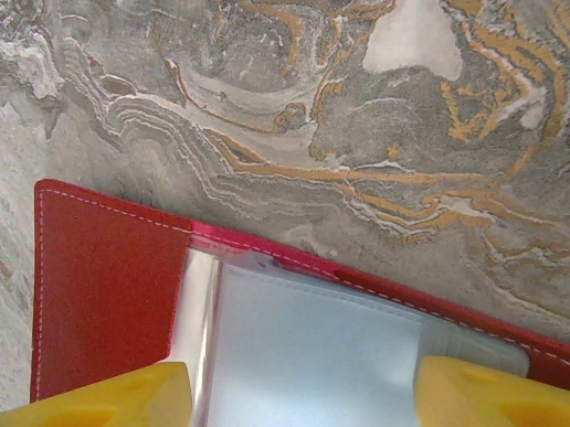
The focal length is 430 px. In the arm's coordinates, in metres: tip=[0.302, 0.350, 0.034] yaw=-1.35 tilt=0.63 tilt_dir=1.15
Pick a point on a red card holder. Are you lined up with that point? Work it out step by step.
Red card holder: pixel (112, 254)
Where the gripper would land if it went straight down: (329, 361)
Gap right in the image ≈ -0.071 m
Gap up in the image ≈ 0.023 m
Image right, in the arm's axes = (cos(yaw), sin(yaw)) = (cos(-1.35), sin(-1.35)) = (0.219, -0.976)
Image up, in the arm's axes = (-sin(yaw), cos(yaw)) = (0.976, 0.219)
Move = gap right * image right + gap up * image up = -0.071 * (0.219, -0.976) + 0.023 * (0.976, 0.219) = (0.007, 0.074) m
Target = tip + move = (0.302, 0.350) + (0.007, 0.074) = (0.309, 0.424) m
Distance to move = sqrt(0.007^2 + 0.074^2) = 0.074 m
Lined up (within 0.02 m)? 0.074 >= 0.02, so no
